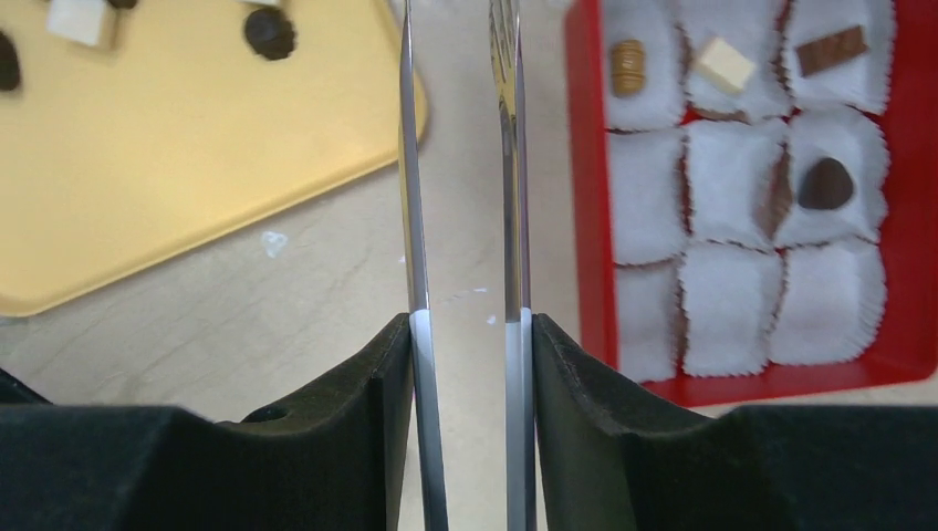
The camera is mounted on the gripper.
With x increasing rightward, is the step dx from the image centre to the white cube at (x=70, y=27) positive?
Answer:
no
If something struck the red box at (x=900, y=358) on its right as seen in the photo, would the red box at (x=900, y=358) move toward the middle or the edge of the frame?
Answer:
the middle
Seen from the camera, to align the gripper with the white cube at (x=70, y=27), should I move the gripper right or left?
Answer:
left
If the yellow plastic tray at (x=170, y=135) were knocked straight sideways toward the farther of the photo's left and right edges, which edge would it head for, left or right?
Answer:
right
